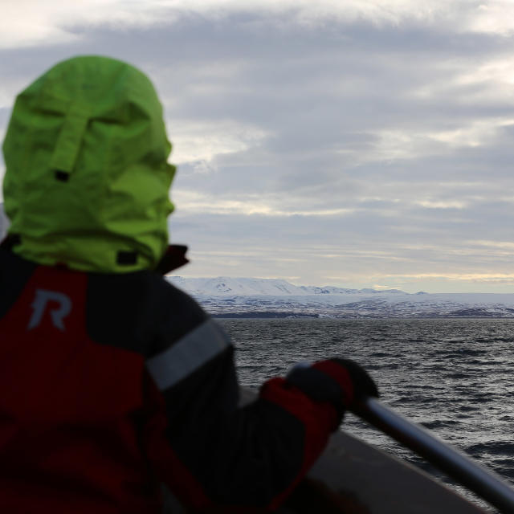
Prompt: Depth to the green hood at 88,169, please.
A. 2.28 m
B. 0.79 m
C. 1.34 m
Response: C

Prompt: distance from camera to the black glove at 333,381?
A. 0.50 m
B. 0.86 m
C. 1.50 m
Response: C

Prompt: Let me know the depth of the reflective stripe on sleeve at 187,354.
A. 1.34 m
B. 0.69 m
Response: A

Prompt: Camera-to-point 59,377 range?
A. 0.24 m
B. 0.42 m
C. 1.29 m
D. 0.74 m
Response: C

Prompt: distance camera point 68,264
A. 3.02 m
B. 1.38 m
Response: B

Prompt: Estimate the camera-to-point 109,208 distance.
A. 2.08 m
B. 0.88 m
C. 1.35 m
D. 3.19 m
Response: C

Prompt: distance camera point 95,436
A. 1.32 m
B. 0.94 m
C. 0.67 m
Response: A

